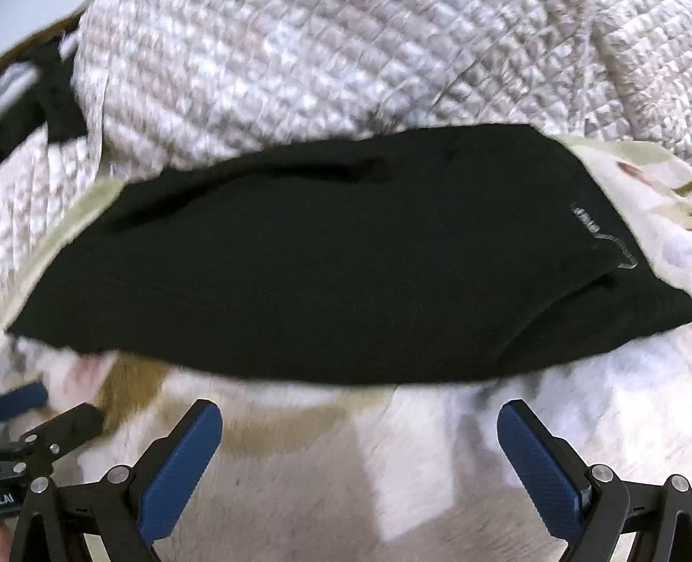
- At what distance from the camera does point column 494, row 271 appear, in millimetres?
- approx. 174 mm
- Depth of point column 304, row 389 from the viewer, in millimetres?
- approx. 146 mm
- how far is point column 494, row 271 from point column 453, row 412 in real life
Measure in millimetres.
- approx. 86 mm
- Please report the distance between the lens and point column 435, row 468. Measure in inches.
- approx. 4.3 in
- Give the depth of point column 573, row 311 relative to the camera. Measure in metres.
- approx. 0.140 m
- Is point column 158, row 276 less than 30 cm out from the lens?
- yes
